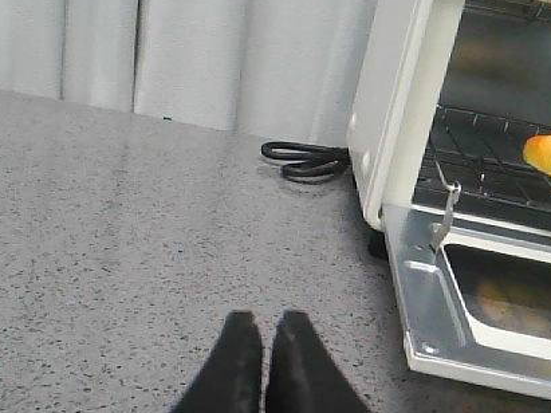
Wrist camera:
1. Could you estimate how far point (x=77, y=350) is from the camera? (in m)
Roughly 0.289 m
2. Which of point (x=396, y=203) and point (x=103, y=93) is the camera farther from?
Point (x=103, y=93)
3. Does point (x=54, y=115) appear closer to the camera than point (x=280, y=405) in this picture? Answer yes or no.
No
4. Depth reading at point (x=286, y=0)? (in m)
Roughly 0.647 m
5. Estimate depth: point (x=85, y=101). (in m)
Roughly 0.667 m
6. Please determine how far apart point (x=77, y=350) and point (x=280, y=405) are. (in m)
Roughly 0.219 m
